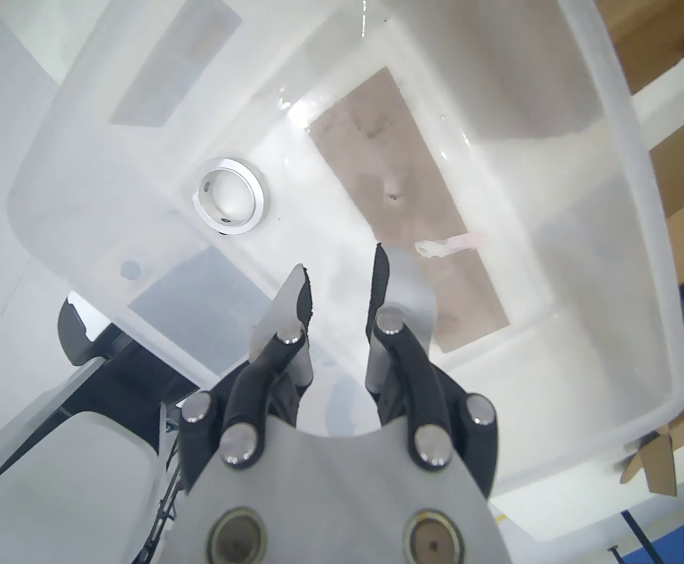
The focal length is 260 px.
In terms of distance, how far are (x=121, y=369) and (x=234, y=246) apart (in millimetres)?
621

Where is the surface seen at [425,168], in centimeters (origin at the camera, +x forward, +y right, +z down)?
(16.5, 5.5, -6.7)

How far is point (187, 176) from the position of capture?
0.171 meters

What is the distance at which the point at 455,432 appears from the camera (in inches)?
2.56

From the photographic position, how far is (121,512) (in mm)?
287

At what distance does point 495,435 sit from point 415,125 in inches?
6.30

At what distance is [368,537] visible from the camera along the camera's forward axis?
45mm

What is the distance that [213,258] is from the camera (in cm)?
19.5

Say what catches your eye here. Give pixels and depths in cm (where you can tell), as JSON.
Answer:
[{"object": "silver ring", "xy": [231, 196]}, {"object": "small pale scrap", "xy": [450, 245], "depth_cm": 18.7}, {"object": "bin", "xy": [615, 133], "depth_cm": 15.2}]

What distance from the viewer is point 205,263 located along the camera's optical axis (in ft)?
0.647

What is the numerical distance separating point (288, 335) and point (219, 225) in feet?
0.394

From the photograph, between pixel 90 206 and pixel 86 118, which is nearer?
pixel 86 118

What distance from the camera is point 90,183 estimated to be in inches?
6.85

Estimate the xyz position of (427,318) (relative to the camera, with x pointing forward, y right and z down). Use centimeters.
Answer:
(9.3, 3.1, 1.7)

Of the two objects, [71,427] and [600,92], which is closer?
[600,92]

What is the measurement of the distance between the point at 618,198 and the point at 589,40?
10.5 cm

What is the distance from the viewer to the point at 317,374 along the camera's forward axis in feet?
0.810
